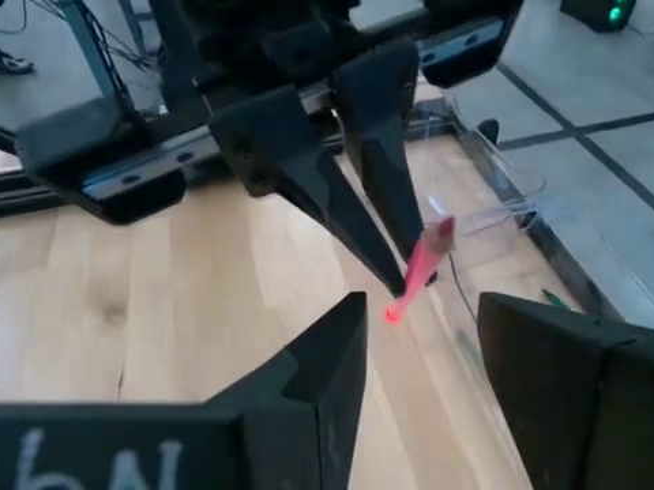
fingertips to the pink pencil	2 centimetres
